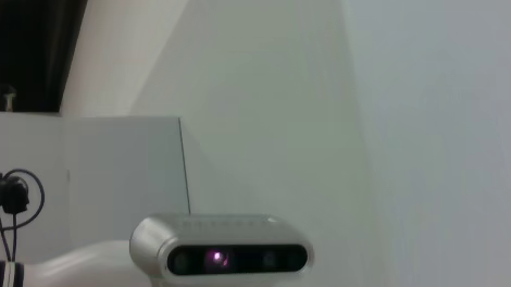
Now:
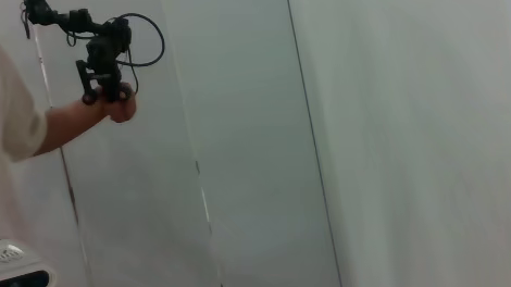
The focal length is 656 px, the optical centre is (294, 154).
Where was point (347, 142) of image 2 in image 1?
out of view
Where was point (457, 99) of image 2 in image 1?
out of view
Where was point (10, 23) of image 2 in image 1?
out of view
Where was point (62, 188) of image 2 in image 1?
out of view
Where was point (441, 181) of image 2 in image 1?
out of view
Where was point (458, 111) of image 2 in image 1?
out of view
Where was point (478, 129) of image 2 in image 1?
out of view
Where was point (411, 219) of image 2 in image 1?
out of view
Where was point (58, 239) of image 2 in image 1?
out of view
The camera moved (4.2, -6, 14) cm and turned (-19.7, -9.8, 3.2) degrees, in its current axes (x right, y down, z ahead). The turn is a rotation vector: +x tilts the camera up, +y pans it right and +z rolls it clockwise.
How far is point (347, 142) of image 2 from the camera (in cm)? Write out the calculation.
Match in image 1: out of view, so can't triangulate
Estimated depth ≈ 167.7 cm
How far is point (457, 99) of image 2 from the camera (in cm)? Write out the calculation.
Match in image 1: out of view, so can't triangulate
Estimated depth ≈ 114.0 cm
